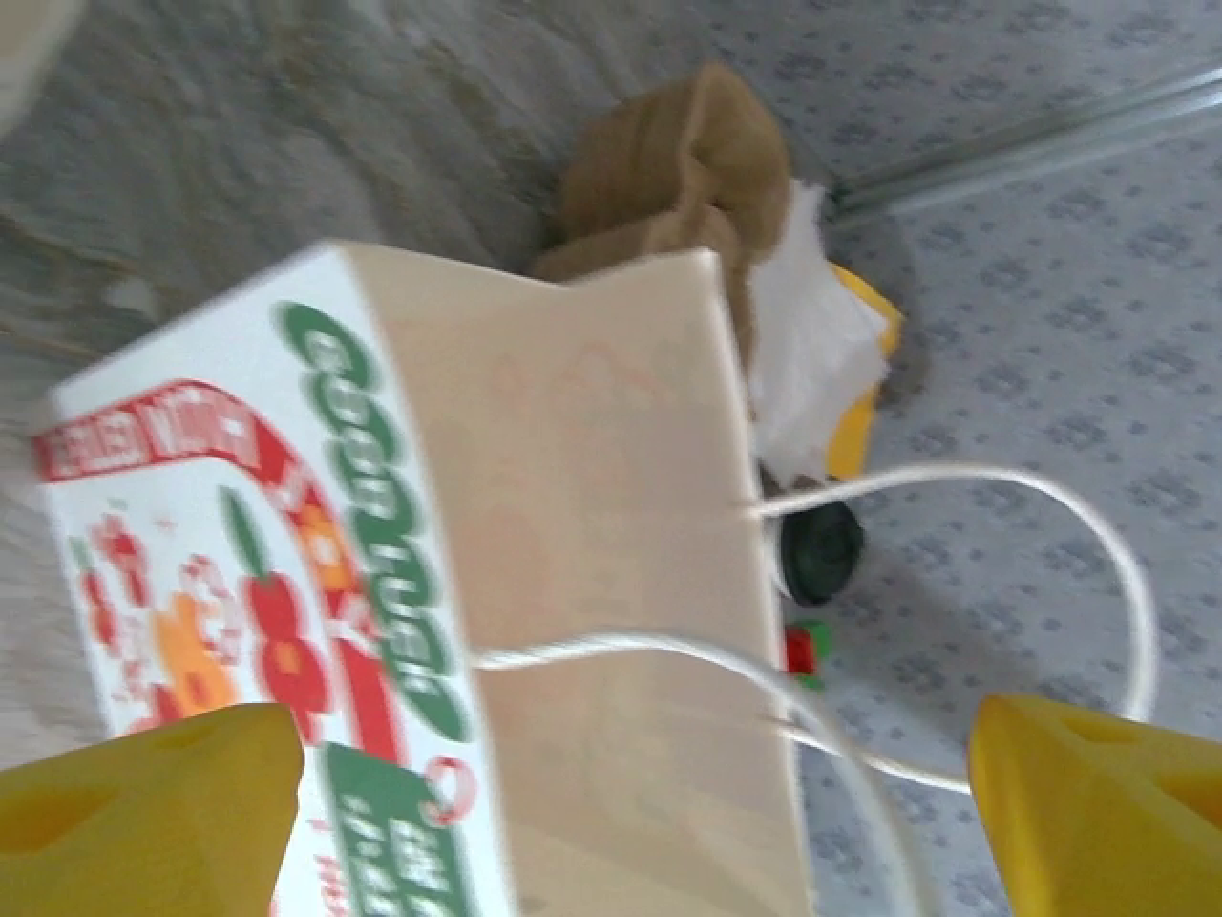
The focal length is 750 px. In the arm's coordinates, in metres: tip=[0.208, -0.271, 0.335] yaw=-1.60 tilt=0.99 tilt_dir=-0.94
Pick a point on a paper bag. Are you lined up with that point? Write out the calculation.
Paper bag: pixel (388, 463)
Spot straight below the gripper: (27, 597)
Offset right in the image ≈ 0.005 m
Offset up in the image ≈ 0.039 m
Image right, in the arm's axes = (cos(yaw), sin(yaw)) = (cos(-1.60), sin(-1.60)) = (-0.029, -1.000)
Image up, in the arm's axes = (-sin(yaw), cos(yaw)) = (1.000, -0.029)
Move = offset right · image right + offset up · image up = 0.005 · (-0.029, -1.000) + 0.039 · (1.000, -0.029) = (0.039, -0.006) m
New position = tip + move = (0.208, -0.271) + (0.039, -0.006) = (0.247, -0.277) m
Distance to move = √(0.039² + (-0.006)²) = 0.039 m
Lined up (within 0.02 m)? 0.039 ≥ 0.02, so no
